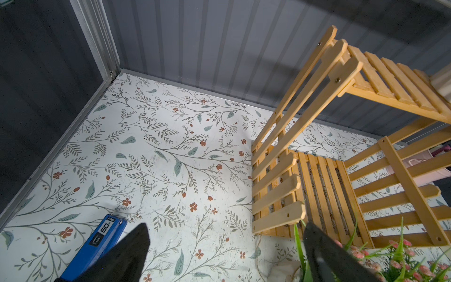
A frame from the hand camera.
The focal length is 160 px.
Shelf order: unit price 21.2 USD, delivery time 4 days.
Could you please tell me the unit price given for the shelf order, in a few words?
21.2 USD

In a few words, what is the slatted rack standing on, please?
A white surface with a leafy floral pattern

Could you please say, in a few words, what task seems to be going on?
Possibly picking up the blue object

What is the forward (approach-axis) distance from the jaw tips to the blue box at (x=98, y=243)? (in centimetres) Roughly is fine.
In the gripper's forward direction, the gap from the tips to the blue box at (x=98, y=243) measures 8 cm.

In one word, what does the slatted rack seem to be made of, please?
Wood

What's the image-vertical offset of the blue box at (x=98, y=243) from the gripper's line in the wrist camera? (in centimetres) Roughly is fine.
Seen from the wrist camera, the blue box at (x=98, y=243) sits off the gripper axis vertically, at 14 cm down.

